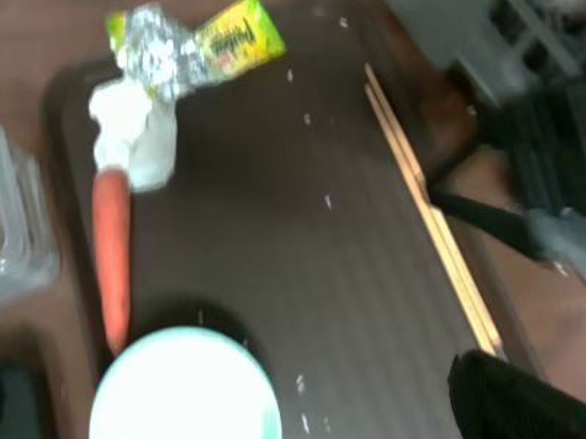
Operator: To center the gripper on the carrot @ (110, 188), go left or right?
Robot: left
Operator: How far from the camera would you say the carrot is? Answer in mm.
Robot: 362 mm
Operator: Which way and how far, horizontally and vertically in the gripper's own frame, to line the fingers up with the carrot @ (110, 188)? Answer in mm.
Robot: left: 90 mm, down: 73 mm
